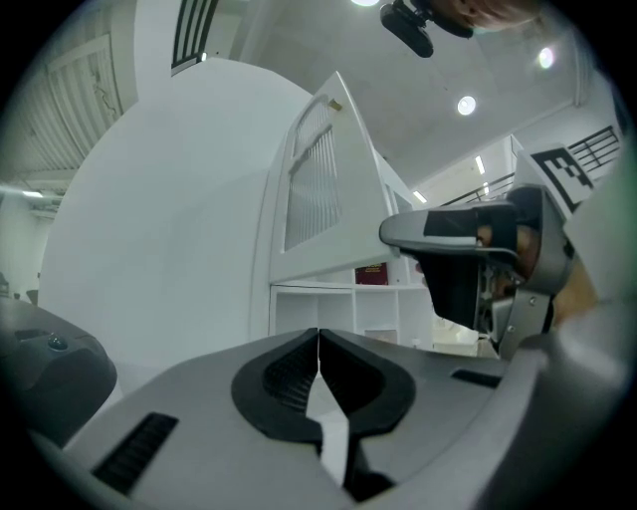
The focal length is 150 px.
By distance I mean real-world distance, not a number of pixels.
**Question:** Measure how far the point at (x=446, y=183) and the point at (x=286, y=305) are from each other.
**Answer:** 6430 millimetres

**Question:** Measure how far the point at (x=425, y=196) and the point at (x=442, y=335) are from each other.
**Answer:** 5525 millimetres

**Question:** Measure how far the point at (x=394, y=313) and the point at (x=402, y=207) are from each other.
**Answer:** 807 millimetres

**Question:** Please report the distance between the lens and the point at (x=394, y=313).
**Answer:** 995 millimetres

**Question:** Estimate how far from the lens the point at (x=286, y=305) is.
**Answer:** 604 millimetres

